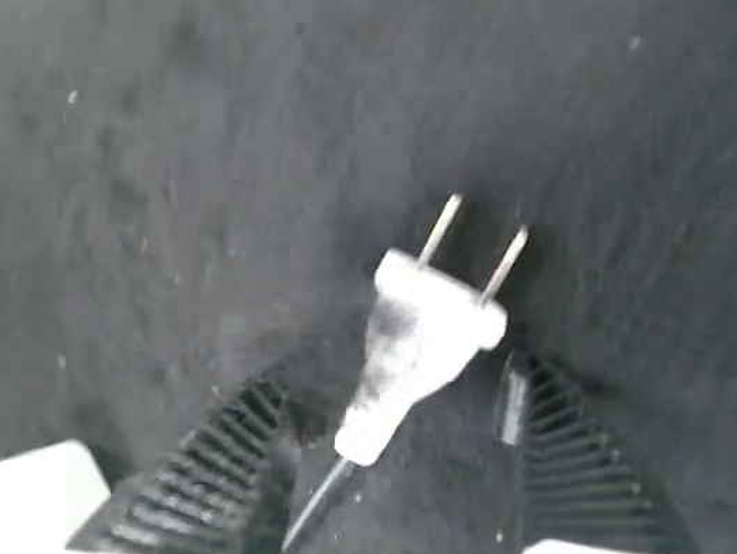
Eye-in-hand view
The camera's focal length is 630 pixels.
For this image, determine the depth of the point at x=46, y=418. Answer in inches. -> 5.7 inches
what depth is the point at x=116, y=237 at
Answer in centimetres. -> 12.9 centimetres
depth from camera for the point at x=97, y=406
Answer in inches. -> 5.6 inches
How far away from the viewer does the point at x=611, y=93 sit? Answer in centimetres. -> 10.2 centimetres
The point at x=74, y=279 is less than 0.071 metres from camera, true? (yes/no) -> no
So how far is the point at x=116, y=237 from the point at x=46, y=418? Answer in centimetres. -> 4.9 centimetres
